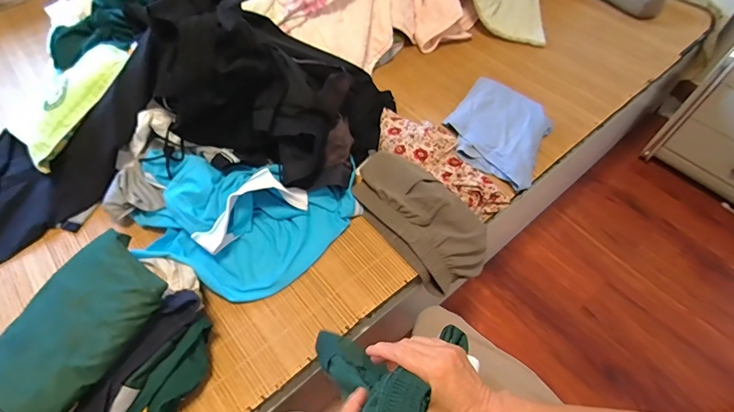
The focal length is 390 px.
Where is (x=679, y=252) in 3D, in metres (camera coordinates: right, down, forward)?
(1.023, 0.153, 1.289)

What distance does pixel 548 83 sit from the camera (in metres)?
1.091

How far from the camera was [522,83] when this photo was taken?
43.35 inches

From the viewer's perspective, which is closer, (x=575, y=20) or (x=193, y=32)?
(x=193, y=32)

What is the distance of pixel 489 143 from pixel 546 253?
1.817 ft

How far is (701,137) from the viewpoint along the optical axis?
129.6 centimetres

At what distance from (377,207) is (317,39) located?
436mm

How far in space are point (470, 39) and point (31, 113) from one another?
1.157 m

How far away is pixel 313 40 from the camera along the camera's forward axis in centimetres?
91.6

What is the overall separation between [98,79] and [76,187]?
223 mm

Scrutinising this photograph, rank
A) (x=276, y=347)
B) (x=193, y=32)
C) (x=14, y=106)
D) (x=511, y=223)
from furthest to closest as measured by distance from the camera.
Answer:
(x=511, y=223), (x=14, y=106), (x=276, y=347), (x=193, y=32)

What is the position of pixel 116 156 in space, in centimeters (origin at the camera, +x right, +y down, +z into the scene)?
(-50.6, -10.1, 79.7)

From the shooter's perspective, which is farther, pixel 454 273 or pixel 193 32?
pixel 454 273

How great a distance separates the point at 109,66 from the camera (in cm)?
74.2

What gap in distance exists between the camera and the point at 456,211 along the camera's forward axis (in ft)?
2.540

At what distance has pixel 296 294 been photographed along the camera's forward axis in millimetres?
724

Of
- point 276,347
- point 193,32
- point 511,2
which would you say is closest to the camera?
point 193,32

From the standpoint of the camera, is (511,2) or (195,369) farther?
(511,2)

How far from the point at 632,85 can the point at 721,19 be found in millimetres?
582

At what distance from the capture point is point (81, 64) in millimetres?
749

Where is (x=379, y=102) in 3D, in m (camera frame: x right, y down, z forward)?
(0.029, -0.252, 0.958)

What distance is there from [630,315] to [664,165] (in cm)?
63.2

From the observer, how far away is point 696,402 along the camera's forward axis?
3.372 ft
